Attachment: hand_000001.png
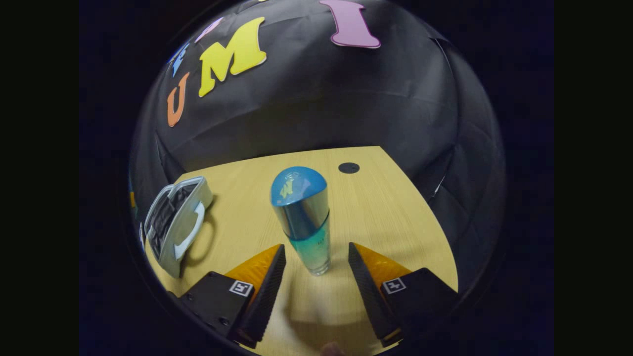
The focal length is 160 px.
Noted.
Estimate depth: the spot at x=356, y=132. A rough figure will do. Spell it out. five hundred eighty-one millimetres
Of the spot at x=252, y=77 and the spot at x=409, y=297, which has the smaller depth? the spot at x=409, y=297
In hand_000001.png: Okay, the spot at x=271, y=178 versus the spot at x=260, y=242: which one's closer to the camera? the spot at x=260, y=242
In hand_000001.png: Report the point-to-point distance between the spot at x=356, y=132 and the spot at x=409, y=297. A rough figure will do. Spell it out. six hundred twenty-nine millimetres
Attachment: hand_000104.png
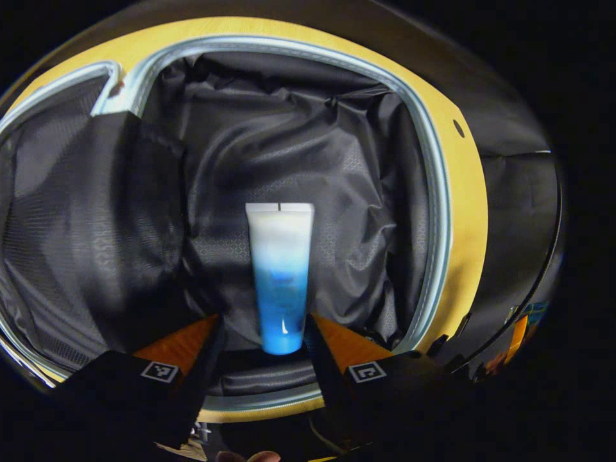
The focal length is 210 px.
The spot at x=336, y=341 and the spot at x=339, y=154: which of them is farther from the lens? the spot at x=339, y=154
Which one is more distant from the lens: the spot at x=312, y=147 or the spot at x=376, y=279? the spot at x=376, y=279
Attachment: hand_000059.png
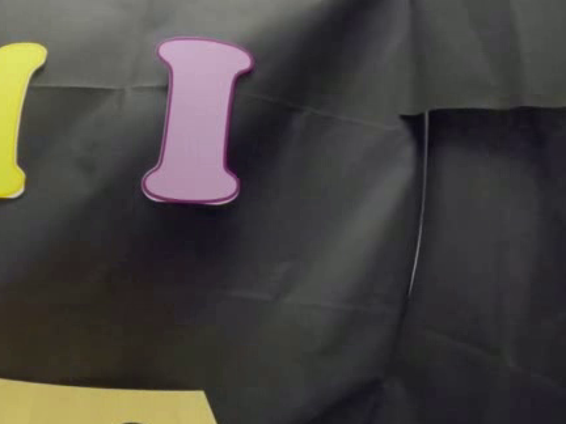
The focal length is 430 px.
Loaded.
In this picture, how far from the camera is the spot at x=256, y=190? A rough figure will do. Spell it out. seven hundred ninety-two millimetres
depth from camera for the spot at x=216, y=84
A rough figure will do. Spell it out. seven hundred forty-three millimetres
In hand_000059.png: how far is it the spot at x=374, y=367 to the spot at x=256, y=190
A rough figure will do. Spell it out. five hundred twenty-three millimetres
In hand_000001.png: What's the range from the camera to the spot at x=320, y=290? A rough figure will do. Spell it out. one hundred ninety-three millimetres
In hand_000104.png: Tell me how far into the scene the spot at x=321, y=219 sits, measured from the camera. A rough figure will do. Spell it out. one hundred sixty-eight millimetres
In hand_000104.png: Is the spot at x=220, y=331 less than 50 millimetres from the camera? nope
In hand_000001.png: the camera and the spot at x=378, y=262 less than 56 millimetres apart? nope
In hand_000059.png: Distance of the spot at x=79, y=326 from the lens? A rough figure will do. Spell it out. six hundred eighty-six millimetres
